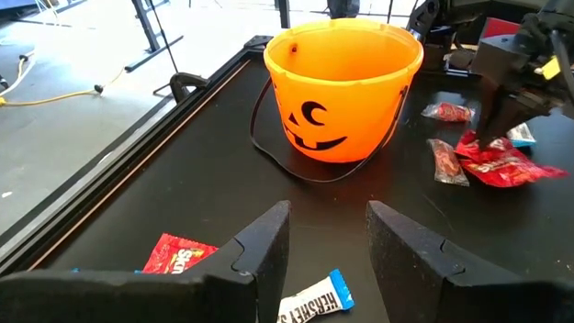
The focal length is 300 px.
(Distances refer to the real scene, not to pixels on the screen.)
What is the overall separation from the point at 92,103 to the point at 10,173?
727mm

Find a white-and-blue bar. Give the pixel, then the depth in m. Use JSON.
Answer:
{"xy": [311, 302], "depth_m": 0.258}

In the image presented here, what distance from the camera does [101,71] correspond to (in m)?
2.60

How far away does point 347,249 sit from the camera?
306mm

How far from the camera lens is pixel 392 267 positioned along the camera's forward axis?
0.08 meters

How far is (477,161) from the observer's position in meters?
0.36

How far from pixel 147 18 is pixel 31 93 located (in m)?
1.13

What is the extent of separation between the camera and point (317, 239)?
317 mm

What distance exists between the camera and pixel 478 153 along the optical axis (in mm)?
364

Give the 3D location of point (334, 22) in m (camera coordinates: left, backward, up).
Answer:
(-0.065, -0.402, 0.188)

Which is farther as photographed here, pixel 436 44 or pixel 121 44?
pixel 121 44

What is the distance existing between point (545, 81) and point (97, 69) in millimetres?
3126

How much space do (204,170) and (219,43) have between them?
2.72 meters

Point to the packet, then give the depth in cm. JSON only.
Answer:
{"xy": [504, 168], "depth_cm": 34.4}

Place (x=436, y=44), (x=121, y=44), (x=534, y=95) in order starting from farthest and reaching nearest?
(x=121, y=44) > (x=436, y=44) > (x=534, y=95)

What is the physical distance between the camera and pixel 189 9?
11.871 ft

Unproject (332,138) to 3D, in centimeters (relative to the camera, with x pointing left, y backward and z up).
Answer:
(-5.3, -34.0, 2.7)

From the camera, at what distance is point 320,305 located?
0.839ft

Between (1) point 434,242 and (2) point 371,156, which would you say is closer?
(1) point 434,242
